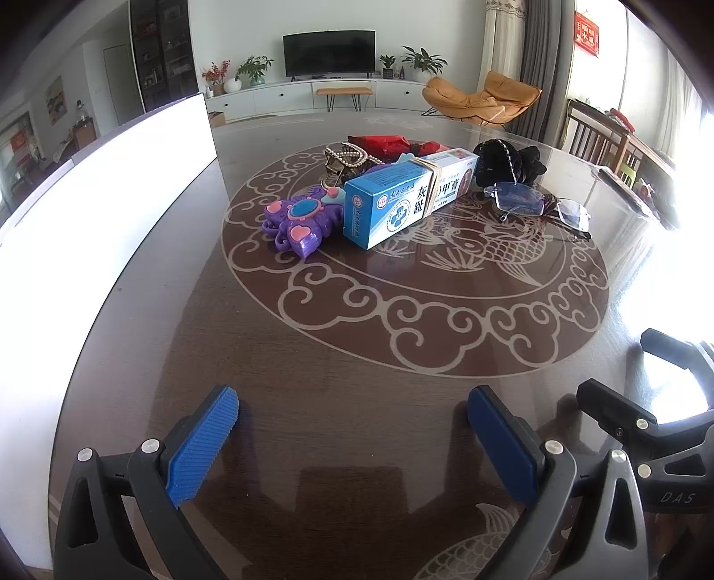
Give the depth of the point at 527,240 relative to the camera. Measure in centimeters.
18.5
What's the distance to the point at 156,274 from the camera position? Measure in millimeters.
170
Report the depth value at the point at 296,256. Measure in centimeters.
17.3
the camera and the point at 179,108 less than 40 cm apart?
Yep
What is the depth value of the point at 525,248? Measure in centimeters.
17.9
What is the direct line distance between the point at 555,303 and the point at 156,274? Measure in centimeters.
28.6
